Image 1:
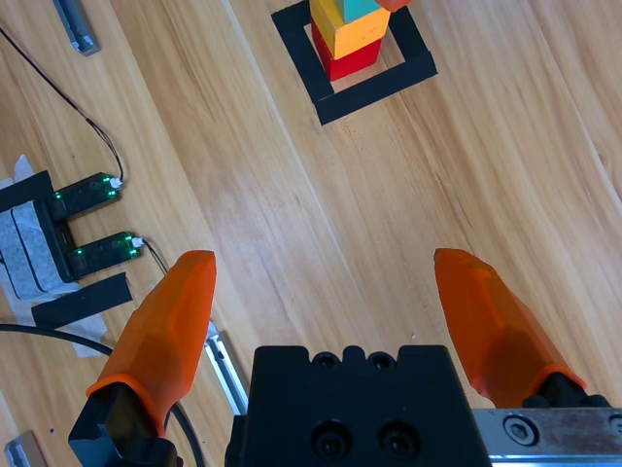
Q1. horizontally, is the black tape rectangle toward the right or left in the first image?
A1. left

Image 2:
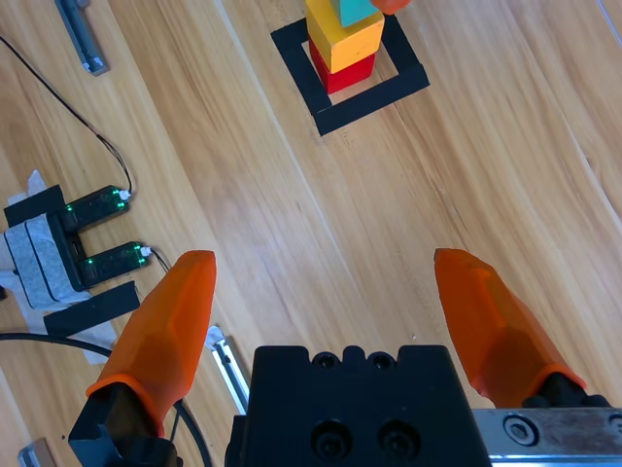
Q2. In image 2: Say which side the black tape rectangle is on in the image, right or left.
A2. left

